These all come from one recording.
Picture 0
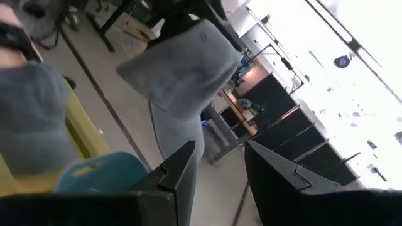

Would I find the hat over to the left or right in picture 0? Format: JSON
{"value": "left"}

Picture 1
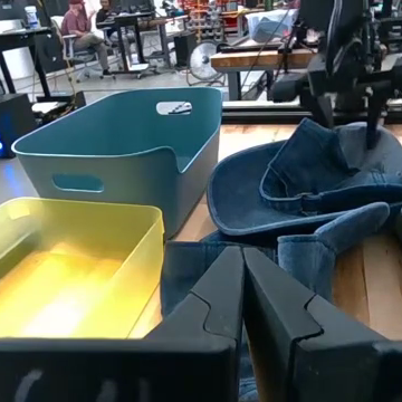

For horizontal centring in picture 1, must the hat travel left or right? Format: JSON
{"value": "left"}

